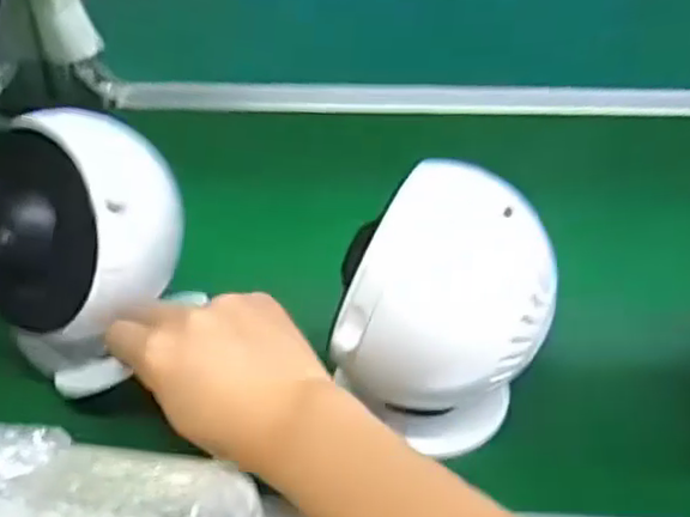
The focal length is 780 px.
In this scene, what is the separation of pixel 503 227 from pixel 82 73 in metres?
0.487

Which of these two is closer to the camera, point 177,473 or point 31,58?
point 177,473

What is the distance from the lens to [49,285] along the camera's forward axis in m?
0.349

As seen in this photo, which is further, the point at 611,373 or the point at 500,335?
the point at 611,373

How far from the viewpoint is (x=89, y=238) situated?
13.02 inches

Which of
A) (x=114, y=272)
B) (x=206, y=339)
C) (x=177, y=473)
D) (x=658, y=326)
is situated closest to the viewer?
(x=177, y=473)

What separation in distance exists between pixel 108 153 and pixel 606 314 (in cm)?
47.9

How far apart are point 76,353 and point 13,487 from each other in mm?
137

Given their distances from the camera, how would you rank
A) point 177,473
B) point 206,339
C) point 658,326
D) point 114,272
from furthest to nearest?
point 658,326 → point 114,272 → point 206,339 → point 177,473

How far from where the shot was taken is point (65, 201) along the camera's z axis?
337 millimetres

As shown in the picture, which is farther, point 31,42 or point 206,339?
point 31,42

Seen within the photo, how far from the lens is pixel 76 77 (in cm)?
67.1

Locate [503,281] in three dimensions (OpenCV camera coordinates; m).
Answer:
(0.062, 0.009, 0.309)

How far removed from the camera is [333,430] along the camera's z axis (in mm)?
280

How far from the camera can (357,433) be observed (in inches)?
10.87

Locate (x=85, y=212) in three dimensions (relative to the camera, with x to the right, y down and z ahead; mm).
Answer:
(-112, -20, 331)

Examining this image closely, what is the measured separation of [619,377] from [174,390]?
477 millimetres

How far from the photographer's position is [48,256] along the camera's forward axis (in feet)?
1.137

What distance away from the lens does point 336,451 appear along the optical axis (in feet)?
0.904

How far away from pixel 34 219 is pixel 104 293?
0.049m

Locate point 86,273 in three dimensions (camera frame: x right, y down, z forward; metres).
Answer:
(-0.113, 0.007, 0.334)

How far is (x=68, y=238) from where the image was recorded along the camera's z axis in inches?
13.28

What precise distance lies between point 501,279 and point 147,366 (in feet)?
0.470
